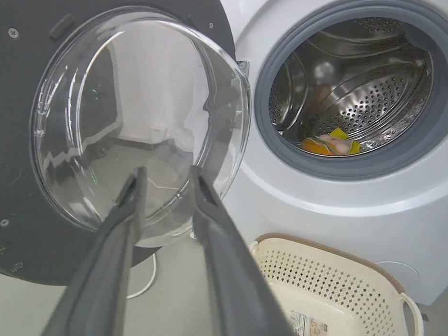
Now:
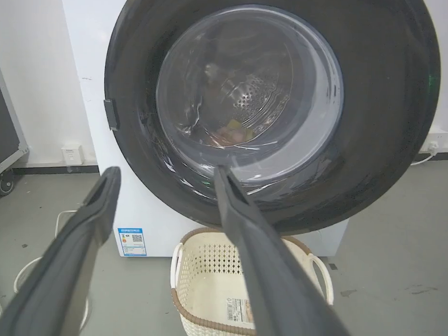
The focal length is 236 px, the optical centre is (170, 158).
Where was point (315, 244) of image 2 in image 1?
[411, 285]
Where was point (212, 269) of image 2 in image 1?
[280, 277]
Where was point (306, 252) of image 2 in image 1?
[398, 291]
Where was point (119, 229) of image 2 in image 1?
hidden
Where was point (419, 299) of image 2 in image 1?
out of view
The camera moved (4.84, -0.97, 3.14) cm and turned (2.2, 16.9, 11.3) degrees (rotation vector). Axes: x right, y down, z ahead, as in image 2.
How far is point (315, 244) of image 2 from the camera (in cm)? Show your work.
Match in image 1: (411, 285)
Lens distortion: too large to triangulate
Depth by eye ≈ 62.3 cm
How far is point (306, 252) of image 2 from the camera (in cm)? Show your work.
Match in image 1: (398, 291)
Lens distortion: too large to triangulate
Depth by eye ≈ 51.8 cm
